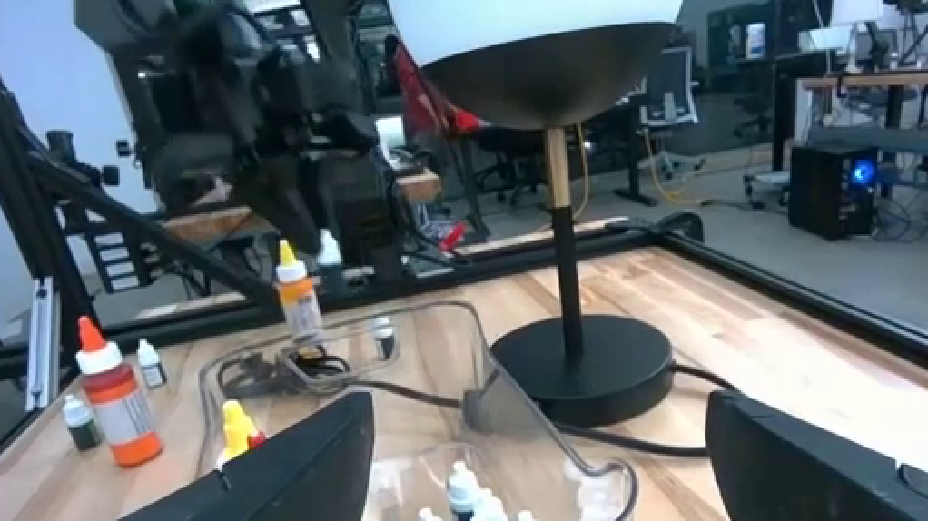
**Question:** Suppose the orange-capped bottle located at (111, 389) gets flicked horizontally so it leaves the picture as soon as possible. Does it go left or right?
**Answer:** Left

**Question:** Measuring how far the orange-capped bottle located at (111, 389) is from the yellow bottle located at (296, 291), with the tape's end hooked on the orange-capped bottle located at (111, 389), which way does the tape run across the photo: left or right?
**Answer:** Right

